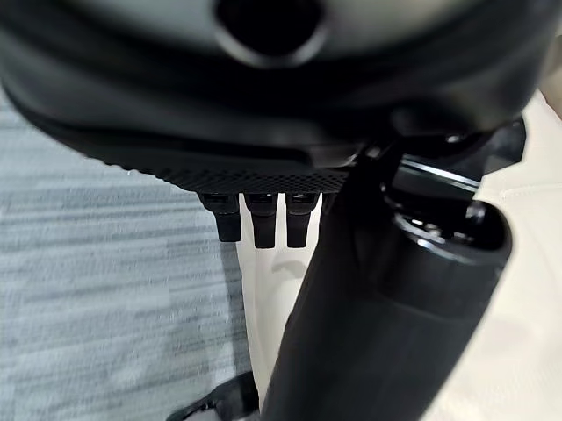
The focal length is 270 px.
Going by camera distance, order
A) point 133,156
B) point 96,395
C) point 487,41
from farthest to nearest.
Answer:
point 96,395 → point 133,156 → point 487,41

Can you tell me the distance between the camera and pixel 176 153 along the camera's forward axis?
74 mm

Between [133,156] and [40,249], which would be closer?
[133,156]

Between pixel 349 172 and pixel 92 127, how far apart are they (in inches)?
2.66

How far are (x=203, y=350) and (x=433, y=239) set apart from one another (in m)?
0.645

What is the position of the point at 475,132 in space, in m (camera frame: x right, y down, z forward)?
(0.043, -0.021, 0.063)

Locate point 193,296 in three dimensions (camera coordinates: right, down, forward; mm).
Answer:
(-234, 176, 621)

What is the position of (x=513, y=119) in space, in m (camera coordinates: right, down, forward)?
(0.051, -0.024, 0.062)

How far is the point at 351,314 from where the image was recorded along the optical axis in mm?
82

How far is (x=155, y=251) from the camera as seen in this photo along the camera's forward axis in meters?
0.631

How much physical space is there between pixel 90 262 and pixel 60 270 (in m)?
0.057

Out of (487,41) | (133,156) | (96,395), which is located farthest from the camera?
(96,395)

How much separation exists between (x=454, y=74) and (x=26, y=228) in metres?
0.819

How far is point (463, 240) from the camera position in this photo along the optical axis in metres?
0.067

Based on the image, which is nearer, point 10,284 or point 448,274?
point 448,274

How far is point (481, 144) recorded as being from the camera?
64 millimetres

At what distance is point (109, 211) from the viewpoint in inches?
24.94

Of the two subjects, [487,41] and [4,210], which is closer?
[487,41]

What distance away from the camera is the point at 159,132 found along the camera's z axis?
0.068 m

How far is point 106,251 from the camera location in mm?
607

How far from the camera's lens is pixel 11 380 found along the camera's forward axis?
0.496 metres

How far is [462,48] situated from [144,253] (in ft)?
2.293
